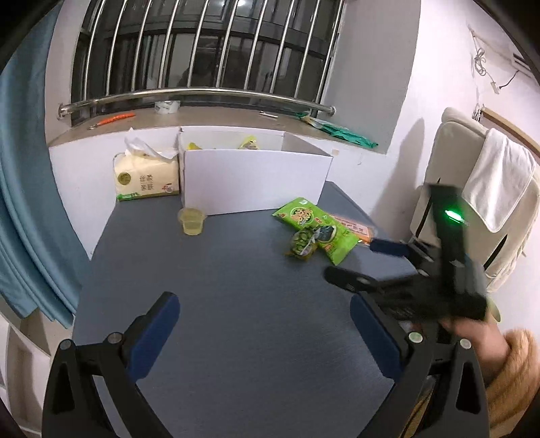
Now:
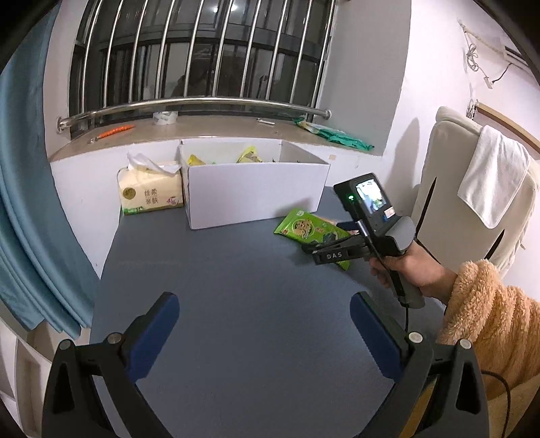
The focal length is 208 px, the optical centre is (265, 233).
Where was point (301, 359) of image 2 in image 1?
[296, 359]
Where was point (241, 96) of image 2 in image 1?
[245, 89]
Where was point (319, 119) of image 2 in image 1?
[323, 115]
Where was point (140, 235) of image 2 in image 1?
[133, 221]
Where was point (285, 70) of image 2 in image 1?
[291, 65]
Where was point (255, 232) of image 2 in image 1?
[252, 223]
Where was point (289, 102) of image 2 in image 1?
[294, 96]
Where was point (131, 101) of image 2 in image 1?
[133, 90]
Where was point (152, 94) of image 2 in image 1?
[155, 84]
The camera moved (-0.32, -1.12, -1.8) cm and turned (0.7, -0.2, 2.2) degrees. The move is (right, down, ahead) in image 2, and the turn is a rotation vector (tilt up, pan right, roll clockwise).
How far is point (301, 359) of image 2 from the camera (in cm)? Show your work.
Same point in image 1: (296, 359)
Lens distortion: too large to triangulate
Depth ~ 20.4 cm
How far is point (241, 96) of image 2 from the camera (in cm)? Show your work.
Same point in image 1: (245, 89)
Lens distortion: too large to triangulate
Depth ~ 79.1 cm
